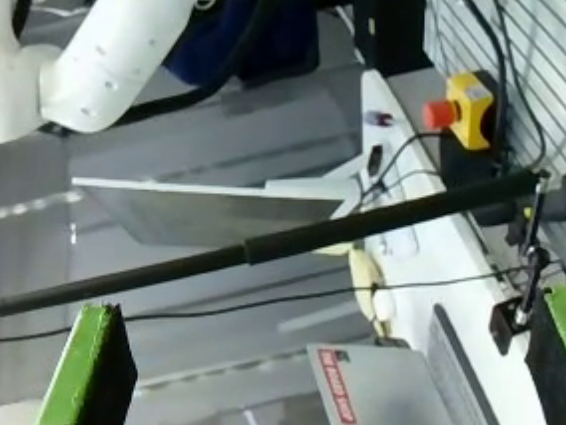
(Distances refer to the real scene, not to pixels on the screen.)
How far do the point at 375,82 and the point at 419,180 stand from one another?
210mm

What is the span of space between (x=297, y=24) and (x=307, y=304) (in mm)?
1216

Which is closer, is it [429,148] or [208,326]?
[429,148]

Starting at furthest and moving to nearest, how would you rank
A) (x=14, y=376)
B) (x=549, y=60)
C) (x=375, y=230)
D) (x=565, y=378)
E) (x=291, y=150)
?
(x=291, y=150)
(x=14, y=376)
(x=549, y=60)
(x=375, y=230)
(x=565, y=378)

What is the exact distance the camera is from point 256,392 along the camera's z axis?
9.628 ft

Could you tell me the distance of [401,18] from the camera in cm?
222.4

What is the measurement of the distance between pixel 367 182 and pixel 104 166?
3.073 meters

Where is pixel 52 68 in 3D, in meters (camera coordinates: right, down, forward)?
(-0.272, -0.165, 0.815)

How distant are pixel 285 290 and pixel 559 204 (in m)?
2.528

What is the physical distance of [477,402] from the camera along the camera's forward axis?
95.6cm

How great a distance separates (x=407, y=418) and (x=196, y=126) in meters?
3.311

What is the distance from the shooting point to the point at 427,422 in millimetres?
1087

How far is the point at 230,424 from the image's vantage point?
2.833 m

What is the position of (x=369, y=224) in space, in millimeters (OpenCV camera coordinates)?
(76, 11, 639)

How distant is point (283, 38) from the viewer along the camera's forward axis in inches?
119.26

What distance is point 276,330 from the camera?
312.2cm

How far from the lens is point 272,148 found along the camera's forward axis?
13.437 feet

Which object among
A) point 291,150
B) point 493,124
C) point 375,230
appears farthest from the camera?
point 291,150

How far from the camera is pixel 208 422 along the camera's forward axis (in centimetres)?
284.0

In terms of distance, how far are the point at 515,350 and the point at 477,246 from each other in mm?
139

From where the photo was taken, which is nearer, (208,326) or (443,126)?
(443,126)

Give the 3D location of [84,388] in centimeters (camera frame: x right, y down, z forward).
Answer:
(-3.2, 2.9, 11.3)

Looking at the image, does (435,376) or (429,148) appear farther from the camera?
(435,376)
